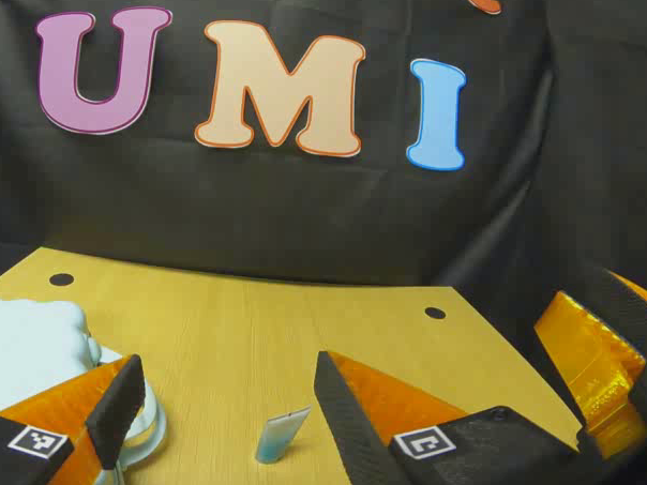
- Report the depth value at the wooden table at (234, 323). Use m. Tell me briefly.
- Estimated at 0.591 metres.
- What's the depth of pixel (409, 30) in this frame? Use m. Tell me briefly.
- Somewhere near 0.618 metres.
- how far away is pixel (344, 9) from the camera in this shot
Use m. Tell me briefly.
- That's 0.565 metres.
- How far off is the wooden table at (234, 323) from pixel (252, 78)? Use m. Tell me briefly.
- Roughly 0.535 metres.
